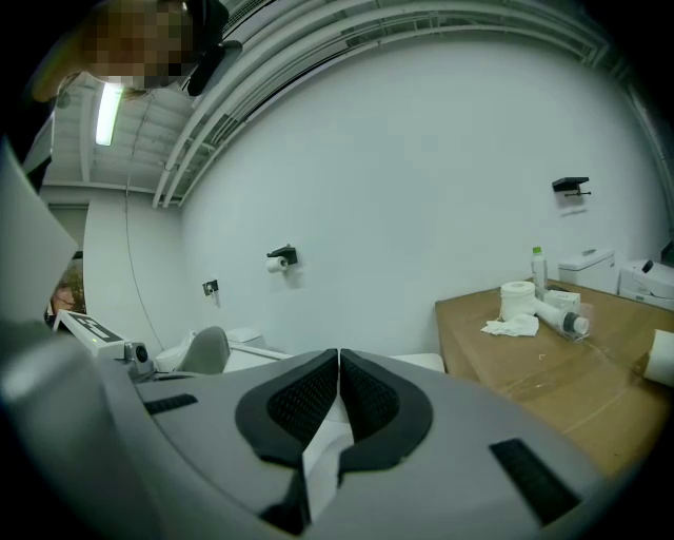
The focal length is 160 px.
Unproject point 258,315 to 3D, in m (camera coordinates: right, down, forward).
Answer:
(-0.640, 0.360, 1.163)

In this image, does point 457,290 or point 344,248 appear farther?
point 344,248

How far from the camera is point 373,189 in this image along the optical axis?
748mm

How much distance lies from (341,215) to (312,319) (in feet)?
2.087

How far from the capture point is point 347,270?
2.753ft

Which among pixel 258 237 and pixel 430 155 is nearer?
pixel 430 155

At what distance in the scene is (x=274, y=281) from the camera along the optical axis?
3.471 ft

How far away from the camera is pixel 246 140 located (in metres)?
1.131

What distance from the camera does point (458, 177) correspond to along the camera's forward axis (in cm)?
57.9

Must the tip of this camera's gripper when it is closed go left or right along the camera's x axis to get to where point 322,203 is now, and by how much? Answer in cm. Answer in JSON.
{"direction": "left", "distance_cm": 8.5}

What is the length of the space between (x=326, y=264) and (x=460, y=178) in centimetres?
81.4

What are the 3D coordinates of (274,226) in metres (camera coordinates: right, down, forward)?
(-0.442, -0.305, 1.023)

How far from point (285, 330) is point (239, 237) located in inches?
33.45

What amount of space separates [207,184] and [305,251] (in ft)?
5.703

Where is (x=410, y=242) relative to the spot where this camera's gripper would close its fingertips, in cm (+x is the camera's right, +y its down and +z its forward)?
(34.2, -18.8, 59.6)

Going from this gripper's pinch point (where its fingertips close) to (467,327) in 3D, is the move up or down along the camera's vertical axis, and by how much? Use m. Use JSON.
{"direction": "down", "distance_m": 0.112}

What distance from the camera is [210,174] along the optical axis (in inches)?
56.33

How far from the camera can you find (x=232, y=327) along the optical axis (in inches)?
53.14

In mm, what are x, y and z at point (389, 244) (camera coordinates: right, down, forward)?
(243, -128, 742)

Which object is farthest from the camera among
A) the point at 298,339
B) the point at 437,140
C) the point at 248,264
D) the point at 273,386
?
the point at 248,264

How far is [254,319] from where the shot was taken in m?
1.189

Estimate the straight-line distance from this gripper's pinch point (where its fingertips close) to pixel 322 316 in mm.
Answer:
852

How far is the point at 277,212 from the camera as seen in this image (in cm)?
100.4

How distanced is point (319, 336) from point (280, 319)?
12.82 inches

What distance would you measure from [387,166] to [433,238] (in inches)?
17.13

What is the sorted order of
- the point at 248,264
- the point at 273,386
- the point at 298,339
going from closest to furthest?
the point at 273,386
the point at 298,339
the point at 248,264

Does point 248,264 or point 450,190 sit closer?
point 450,190
